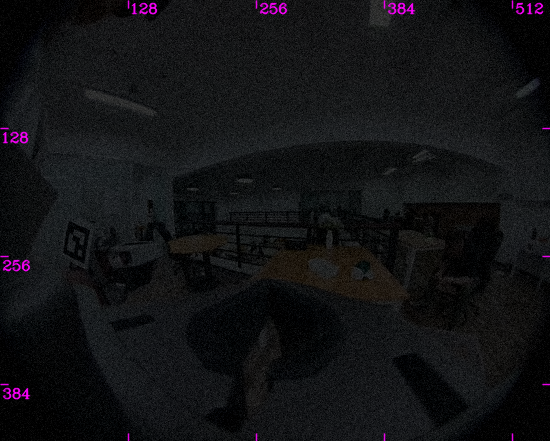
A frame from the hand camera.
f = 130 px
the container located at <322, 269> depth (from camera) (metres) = 0.88
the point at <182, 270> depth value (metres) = 2.32
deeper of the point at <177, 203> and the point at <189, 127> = point at <177, 203>
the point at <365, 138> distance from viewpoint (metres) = 1.42
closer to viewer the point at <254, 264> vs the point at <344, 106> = point at <344, 106>
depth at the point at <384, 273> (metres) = 0.75
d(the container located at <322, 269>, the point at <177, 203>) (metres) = 7.81
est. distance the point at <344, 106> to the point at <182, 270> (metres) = 4.19
